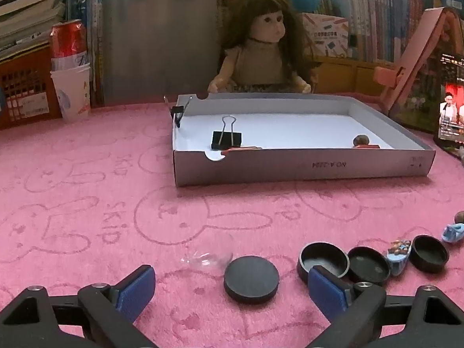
If the black round lid seen at (429,255) were packed so it is in the same image column as the black round disc seen at (251,279), would that mean pushing it left?
a: yes
b: no
a
To stack the doll seen at (264,41) on top of the black round lid seen at (429,255), which way across the picture must the doll seen at (264,41) be moved, left or right?
a: right
b: left
a
